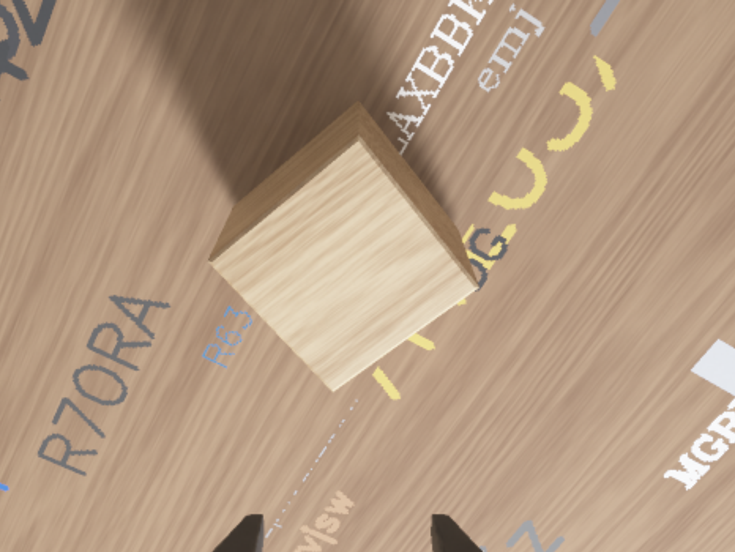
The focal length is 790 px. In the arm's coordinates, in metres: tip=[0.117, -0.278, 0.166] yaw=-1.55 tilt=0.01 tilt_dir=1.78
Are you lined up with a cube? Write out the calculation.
Cube: at (344, 249)
Where the gripper would land: (351, 241)
Offset right in the image: about -0.002 m
Offset up in the image: about -0.002 m
Image right, in the arm's axes = (cos(yaw), sin(yaw)) = (cos(-1.55), sin(-1.55)) = (0.021, -1.000)
Image up, in the arm's axes = (-sin(yaw), cos(yaw)) = (1.000, 0.021)
Move = offset right * image right + offset up * image up = -0.002 * (0.021, -1.000) + (-0.002) * (1.000, 0.021) = (-0.002, 0.002) m
Target = tip + move = (0.117, -0.278) + (-0.002, 0.002) = (0.115, -0.276) m
Distance to move = sqrt((-0.002)^2 + 0.002^2) = 0.003 m
Lined up (within 0.02 m)? 0.003 < 0.02, so yes
